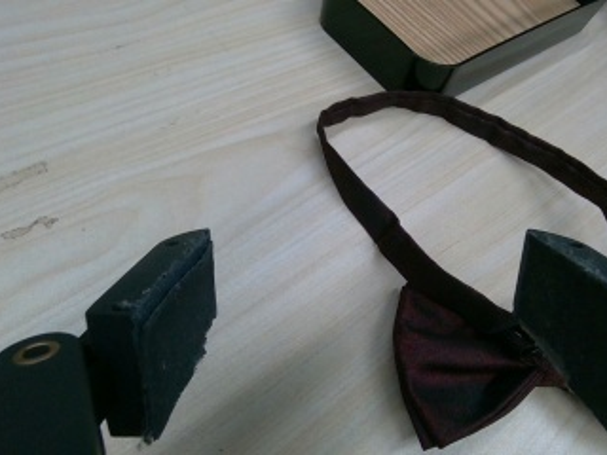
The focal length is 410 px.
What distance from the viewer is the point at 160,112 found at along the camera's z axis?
198mm

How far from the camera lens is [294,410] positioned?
14.2 centimetres

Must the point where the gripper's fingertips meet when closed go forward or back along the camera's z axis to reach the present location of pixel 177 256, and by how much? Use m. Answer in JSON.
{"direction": "back", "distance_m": 0.029}

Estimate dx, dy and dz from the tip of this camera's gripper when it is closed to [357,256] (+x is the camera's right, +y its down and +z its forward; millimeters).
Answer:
(6, 5, 62)

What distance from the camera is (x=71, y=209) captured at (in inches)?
6.62

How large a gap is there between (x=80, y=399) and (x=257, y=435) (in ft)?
0.313

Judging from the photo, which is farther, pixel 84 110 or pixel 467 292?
pixel 84 110

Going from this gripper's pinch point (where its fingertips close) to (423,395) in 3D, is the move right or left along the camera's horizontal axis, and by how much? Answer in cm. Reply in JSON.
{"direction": "right", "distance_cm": 2.4}

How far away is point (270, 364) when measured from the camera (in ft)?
0.487

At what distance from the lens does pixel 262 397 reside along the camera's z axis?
0.143m

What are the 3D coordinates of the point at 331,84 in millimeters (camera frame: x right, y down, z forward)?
(15, -78, 224)

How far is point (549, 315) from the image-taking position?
0.083 meters

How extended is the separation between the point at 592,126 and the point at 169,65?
0.812 feet

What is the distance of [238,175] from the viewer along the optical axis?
0.612 ft

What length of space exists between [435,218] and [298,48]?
0.411ft

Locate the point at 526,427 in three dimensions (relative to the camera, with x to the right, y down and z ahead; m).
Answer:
(0.084, 0.076, 0.149)

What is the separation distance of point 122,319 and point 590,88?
1.016ft

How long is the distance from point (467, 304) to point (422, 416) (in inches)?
1.65

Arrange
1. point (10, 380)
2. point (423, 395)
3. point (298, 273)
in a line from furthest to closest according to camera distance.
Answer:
1. point (298, 273)
2. point (423, 395)
3. point (10, 380)

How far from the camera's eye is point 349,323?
6.28 inches

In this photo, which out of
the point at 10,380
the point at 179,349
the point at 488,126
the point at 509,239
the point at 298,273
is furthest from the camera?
the point at 488,126

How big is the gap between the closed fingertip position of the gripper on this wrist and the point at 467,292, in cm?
5.7

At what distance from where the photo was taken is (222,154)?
0.191 meters

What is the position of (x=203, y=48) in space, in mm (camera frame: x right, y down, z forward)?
(-53, -96, 223)

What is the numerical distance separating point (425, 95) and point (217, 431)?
0.605 ft

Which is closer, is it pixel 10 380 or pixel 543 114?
pixel 10 380
